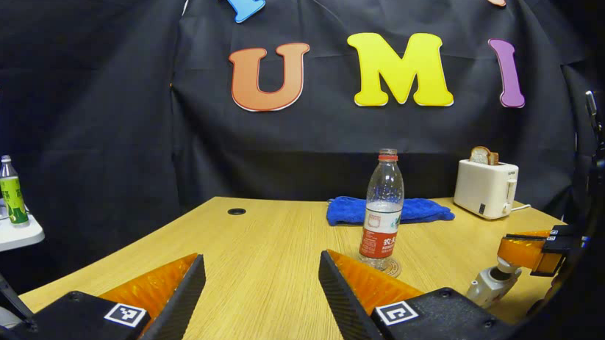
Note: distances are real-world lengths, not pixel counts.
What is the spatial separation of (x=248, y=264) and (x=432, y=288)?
28.3 cm

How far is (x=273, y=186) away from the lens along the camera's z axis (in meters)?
0.771

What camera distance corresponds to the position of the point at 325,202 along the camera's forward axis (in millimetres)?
712

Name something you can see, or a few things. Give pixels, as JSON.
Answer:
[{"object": "teapot", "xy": [489, 286]}]

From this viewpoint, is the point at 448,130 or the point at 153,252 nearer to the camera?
the point at 153,252

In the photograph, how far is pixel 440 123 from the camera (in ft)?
2.099

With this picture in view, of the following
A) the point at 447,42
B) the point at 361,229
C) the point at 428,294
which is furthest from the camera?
the point at 447,42

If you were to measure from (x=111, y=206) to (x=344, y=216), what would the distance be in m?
0.713

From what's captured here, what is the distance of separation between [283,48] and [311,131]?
0.358 meters

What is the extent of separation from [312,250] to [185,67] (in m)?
0.866

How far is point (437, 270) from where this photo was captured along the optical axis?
30.0cm

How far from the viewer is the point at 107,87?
1.741ft

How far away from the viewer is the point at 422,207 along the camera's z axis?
565 mm

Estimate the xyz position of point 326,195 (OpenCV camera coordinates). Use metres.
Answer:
(0.076, 0.093, 0.742)

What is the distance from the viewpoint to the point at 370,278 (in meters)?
0.111

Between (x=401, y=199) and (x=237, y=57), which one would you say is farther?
(x=237, y=57)

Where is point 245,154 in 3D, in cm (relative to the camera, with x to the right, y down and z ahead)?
(-19.0, -5.8, 76.4)

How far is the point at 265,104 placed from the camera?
0.739 m
